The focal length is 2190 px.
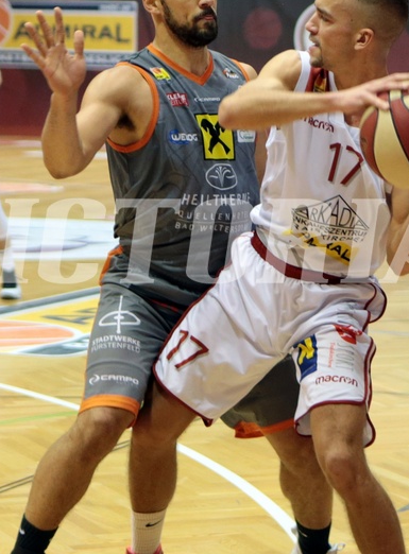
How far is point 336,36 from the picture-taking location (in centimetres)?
618

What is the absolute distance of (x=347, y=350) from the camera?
6.08 meters

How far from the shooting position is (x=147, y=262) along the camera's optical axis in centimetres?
690

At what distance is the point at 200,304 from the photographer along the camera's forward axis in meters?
6.62

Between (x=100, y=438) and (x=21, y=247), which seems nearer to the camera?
(x=100, y=438)

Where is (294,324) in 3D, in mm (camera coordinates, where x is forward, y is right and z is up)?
(6360, 262, -137)

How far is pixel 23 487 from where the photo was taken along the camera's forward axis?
842 cm

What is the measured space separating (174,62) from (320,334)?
1.42 meters

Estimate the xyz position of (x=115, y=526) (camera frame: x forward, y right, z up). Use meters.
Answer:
(7.81, -0.32, -0.89)

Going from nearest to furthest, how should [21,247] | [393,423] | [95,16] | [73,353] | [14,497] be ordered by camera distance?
[14,497], [393,423], [73,353], [21,247], [95,16]

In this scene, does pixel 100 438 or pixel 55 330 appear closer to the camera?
pixel 100 438

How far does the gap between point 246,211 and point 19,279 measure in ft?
29.9

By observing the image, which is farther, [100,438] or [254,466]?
[254,466]

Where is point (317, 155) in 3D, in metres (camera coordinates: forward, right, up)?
(6.38, 0.33, 0.35)

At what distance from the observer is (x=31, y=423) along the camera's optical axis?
9955 millimetres

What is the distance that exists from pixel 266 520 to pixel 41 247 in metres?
10.9

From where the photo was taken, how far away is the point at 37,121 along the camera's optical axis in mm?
34209

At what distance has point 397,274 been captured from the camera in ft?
22.3

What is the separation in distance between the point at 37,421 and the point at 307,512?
3.34 meters

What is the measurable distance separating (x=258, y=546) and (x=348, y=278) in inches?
56.2

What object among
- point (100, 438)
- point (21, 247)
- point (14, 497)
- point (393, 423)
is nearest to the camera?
point (100, 438)

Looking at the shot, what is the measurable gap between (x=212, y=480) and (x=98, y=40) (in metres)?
25.8

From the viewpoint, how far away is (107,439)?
6.11 metres
